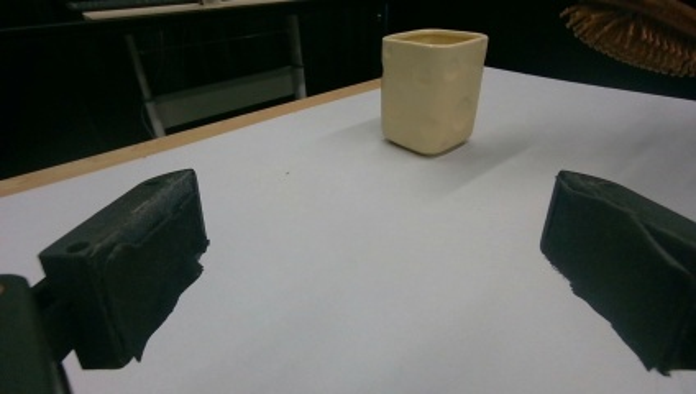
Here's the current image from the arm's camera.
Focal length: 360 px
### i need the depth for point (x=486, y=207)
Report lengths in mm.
297 millimeters

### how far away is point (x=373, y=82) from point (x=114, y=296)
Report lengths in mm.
668 millimeters

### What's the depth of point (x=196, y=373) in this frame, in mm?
180 millimeters

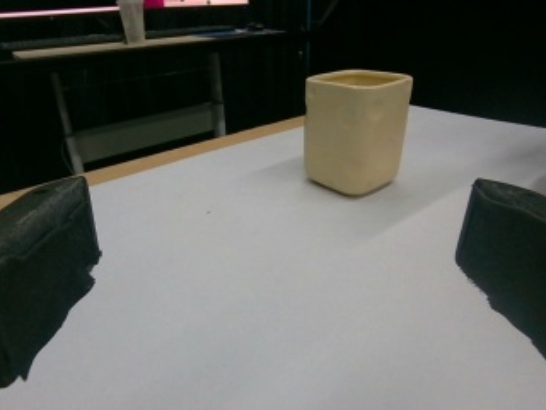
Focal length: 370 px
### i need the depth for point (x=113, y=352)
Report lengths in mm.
213 millimeters

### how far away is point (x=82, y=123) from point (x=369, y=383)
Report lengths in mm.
2128 millimeters

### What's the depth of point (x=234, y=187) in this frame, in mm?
417 millimeters

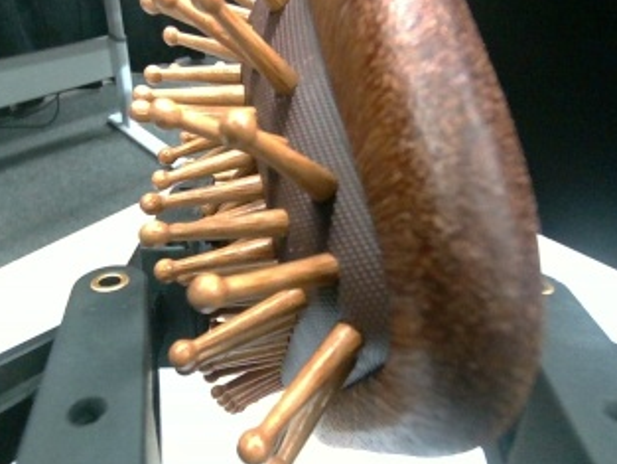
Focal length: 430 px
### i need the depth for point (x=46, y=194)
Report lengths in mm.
1428 millimeters

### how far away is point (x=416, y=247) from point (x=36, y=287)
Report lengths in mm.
395 millimeters

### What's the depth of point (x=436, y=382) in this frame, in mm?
53 millimeters

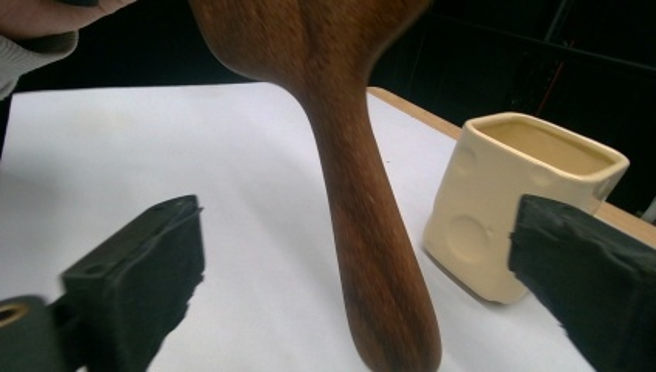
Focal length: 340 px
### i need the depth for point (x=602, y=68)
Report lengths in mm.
963 millimeters

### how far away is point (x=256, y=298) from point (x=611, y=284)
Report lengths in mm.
190 millimeters

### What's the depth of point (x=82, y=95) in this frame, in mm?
424 millimeters

